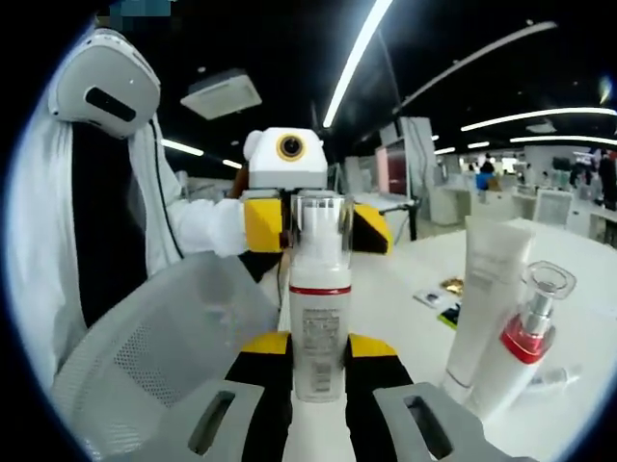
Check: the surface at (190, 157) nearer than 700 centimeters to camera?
Yes
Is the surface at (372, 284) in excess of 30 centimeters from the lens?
Yes
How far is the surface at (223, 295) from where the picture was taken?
28.5 centimeters
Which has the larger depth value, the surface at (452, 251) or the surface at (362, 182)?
The surface at (362, 182)
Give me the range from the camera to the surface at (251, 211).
9.9 centimeters
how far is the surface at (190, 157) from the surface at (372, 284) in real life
493.0 centimeters
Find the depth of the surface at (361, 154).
454.7 centimeters
